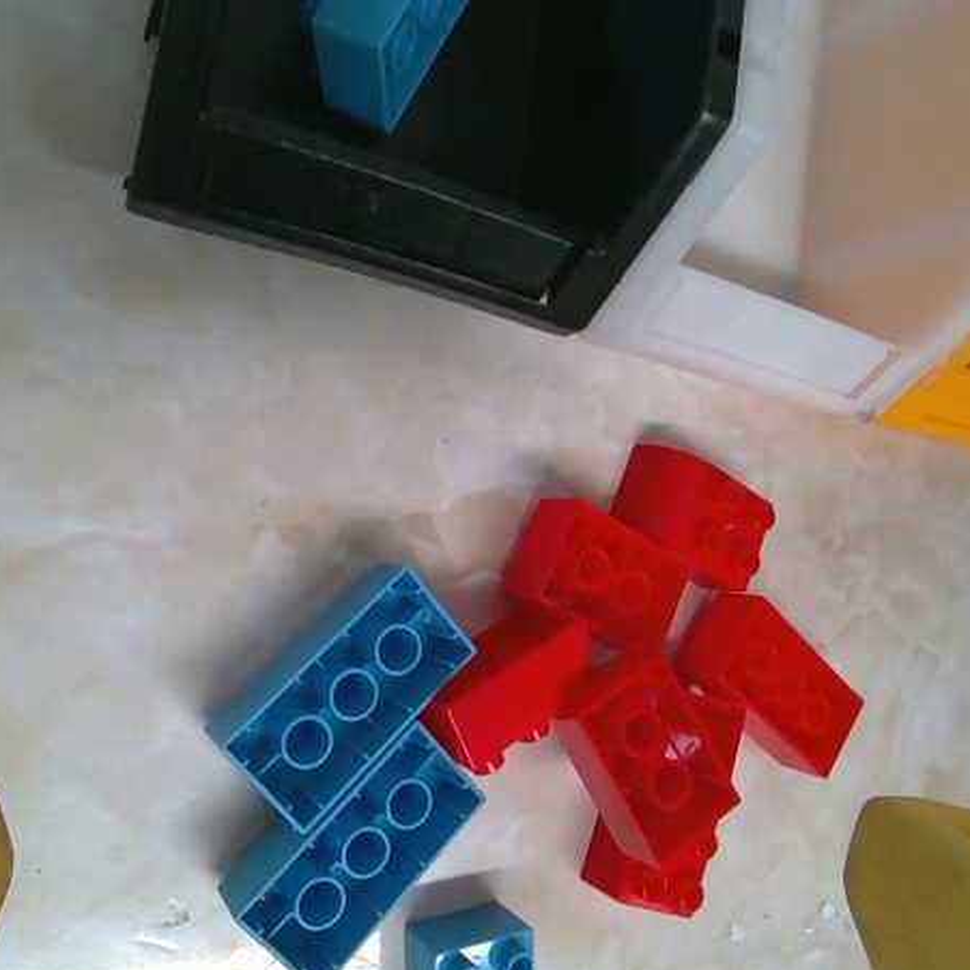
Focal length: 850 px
Splitting the image down the middle and listing items per half, on which half's list, left or right, does the blue brick at 304,730 appear? Left
If the small blue lego at 472,958 were nudged slightly rightward in the image, would it get farther sideways from the blue brick at 304,730? Yes
